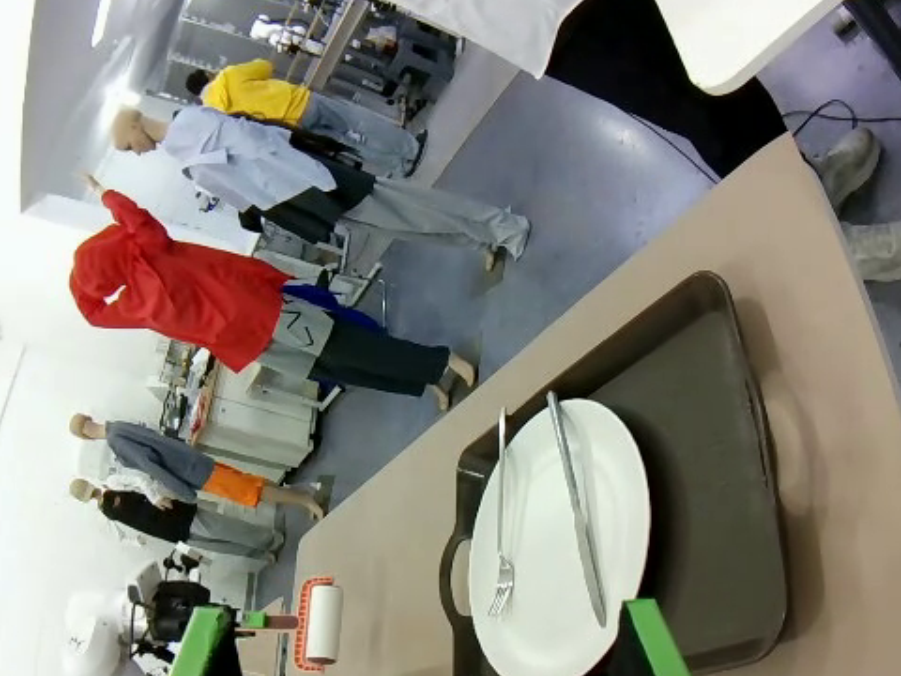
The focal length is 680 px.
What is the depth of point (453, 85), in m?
3.923
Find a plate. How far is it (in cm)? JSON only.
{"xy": [547, 641], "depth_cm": 56.2}
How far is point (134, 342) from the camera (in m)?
5.106
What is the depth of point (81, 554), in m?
4.699
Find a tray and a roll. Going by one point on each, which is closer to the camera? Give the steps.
Tray: pixel (672, 372), depth ≈ 52.2 cm
Roll: pixel (321, 635), depth ≈ 87.6 cm
Depths: 52.2 < 87.6
Closer to the camera: tray
